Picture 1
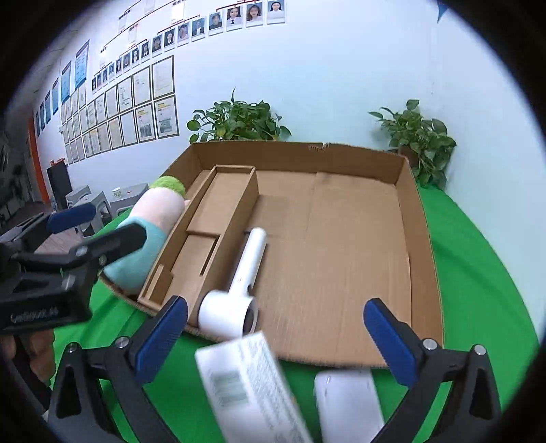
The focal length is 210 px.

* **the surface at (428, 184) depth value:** 73.9 cm
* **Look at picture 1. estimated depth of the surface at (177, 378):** 18.8 cm
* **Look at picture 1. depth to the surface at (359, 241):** 32.2 cm
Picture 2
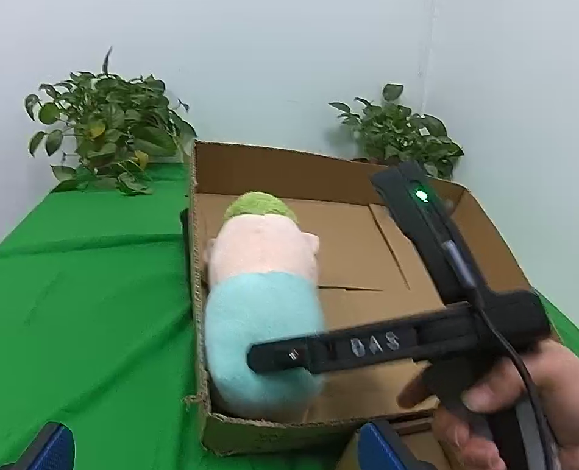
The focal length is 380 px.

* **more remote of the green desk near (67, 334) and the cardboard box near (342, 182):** The cardboard box
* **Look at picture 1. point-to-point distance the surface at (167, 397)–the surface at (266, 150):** 46.6 cm
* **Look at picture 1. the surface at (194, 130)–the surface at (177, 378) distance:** 105.3 cm
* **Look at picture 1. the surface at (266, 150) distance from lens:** 42.5 cm
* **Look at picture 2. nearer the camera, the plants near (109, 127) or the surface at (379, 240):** The surface at (379, 240)
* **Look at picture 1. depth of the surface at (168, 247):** 27.4 cm
